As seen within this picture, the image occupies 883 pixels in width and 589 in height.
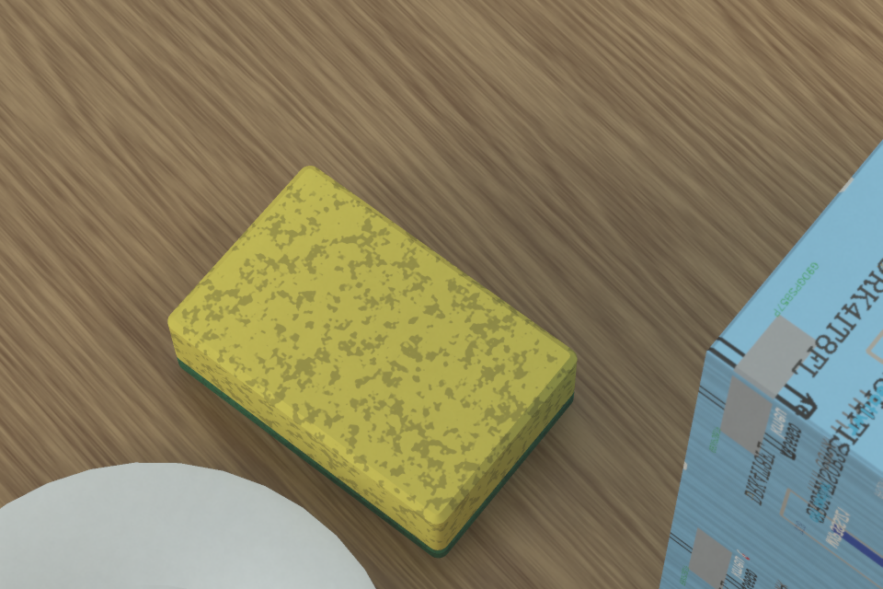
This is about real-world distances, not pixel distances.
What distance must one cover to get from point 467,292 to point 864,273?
0.206 m

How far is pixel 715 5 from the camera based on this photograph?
2.691 ft

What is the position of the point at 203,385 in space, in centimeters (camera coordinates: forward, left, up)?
(77.1, 6.9, -2.6)

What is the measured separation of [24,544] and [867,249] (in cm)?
28.2

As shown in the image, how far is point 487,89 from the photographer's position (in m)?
0.809

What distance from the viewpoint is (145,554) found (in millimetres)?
742

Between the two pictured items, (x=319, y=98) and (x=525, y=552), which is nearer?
(x=525, y=552)

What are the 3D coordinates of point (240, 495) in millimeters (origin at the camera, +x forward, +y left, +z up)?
(741, 56, -56)

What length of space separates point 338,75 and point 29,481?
0.156 m

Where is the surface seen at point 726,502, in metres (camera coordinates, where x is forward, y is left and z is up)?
(0.613, -0.065, -0.048)

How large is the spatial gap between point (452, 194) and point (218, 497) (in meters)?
0.121

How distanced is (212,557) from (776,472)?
21.5 cm

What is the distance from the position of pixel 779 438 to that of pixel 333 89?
0.285m

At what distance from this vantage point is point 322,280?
29.49 inches

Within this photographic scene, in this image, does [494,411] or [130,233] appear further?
[130,233]

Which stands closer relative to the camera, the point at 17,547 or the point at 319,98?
the point at 17,547

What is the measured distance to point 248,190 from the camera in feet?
2.613

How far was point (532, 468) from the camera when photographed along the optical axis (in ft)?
2.492

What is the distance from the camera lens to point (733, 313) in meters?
0.778

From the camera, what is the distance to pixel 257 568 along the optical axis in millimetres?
738

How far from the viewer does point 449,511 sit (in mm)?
722
